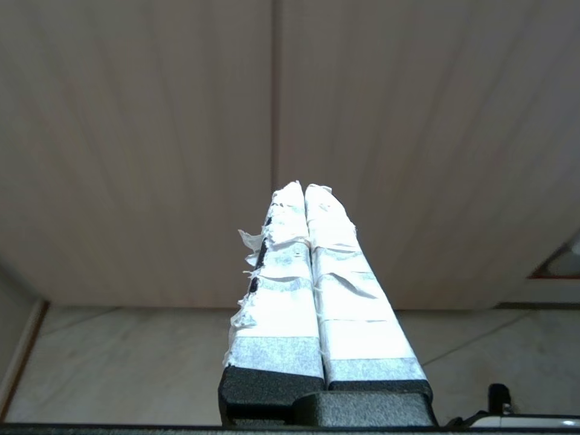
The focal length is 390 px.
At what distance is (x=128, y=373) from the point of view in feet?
2.320

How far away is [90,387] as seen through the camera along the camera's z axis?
68.9 cm

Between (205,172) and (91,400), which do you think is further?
(91,400)

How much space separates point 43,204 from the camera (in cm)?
47.9

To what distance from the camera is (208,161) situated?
424 millimetres

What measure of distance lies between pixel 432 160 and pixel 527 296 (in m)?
0.506

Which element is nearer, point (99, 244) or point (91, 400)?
point (99, 244)

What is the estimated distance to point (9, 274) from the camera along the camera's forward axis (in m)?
0.666

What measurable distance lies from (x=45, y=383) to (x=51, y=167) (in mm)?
482

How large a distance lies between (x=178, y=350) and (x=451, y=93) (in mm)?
637

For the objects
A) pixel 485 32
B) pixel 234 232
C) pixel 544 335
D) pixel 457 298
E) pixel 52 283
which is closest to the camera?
pixel 485 32

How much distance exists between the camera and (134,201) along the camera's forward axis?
476 millimetres

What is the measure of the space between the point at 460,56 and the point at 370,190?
0.176m

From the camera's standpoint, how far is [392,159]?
0.430 m

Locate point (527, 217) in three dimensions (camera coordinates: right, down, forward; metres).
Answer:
(0.308, 0.000, 0.525)

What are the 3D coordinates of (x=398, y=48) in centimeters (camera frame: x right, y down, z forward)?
(8.8, -13.8, 32.6)

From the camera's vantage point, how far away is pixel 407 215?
0.516 metres

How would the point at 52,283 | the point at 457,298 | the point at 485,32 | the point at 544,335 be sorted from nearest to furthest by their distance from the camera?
the point at 485,32, the point at 52,283, the point at 457,298, the point at 544,335

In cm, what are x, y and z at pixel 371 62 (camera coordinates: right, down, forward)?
(6.8, -13.0, 33.5)

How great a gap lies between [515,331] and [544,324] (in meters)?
0.064

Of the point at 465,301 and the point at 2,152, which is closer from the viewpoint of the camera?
the point at 2,152

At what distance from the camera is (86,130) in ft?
1.260

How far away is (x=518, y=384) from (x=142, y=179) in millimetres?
748
